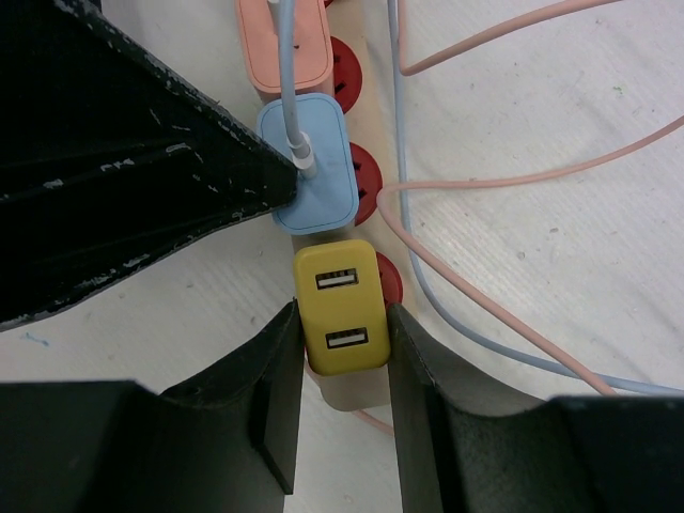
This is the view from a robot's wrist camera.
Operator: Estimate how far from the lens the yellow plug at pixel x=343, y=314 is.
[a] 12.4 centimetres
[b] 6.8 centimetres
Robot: a
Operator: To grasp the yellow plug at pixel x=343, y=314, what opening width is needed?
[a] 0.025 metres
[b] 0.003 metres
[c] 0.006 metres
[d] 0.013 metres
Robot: a
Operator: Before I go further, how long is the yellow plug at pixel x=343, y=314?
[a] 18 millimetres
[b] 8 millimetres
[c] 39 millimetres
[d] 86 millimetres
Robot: c
